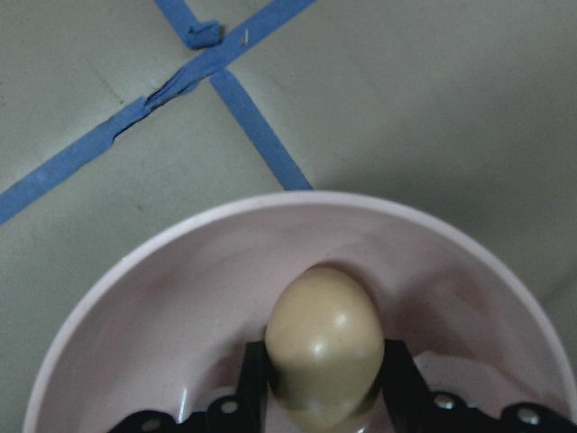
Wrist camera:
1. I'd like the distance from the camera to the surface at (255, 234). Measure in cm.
14.8cm.
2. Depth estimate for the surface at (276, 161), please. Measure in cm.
17.0cm.
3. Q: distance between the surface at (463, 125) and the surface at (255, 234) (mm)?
99mm.
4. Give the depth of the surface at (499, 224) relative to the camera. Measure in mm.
178mm.
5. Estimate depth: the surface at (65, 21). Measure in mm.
162mm.
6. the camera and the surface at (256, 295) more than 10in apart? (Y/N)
N.
